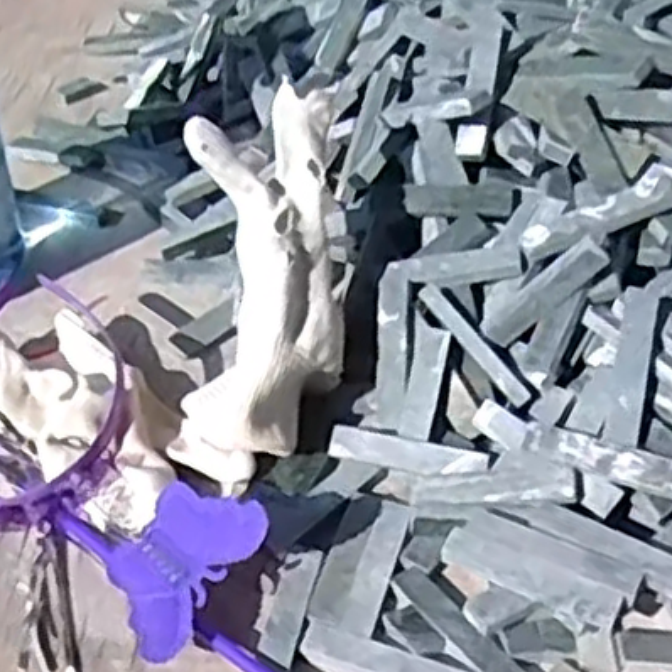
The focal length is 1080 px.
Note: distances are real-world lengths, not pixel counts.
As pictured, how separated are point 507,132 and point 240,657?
0.797 feet

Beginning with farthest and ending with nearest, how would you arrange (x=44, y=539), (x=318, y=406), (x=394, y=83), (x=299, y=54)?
1. (x=299, y=54)
2. (x=394, y=83)
3. (x=318, y=406)
4. (x=44, y=539)

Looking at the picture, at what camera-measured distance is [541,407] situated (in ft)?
1.430

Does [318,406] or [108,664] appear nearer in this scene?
[108,664]

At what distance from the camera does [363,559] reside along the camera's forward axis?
1.334 ft

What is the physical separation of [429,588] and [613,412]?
9.4 centimetres

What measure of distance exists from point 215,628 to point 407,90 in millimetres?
266

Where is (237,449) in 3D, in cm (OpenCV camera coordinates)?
(-3.9, 4.4, 42.0)

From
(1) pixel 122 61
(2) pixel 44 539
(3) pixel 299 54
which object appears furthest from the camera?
(1) pixel 122 61

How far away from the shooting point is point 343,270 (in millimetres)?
517

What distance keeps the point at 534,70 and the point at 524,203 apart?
5.8 centimetres

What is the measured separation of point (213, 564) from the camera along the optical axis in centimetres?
37.3

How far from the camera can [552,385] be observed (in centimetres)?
43.7

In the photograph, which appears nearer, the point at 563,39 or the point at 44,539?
the point at 44,539

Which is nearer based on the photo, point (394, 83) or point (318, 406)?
point (318, 406)

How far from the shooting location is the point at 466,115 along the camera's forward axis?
0.460 m

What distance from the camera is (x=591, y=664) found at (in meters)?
0.378

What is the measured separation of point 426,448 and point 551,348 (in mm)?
63

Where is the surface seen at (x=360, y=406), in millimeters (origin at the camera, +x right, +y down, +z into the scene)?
(10, 30, 458)

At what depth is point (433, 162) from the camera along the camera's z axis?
1.577 ft

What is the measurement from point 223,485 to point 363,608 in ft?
0.253

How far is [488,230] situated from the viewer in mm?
467

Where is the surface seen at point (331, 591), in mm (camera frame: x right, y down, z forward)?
(-2, 94, 396)
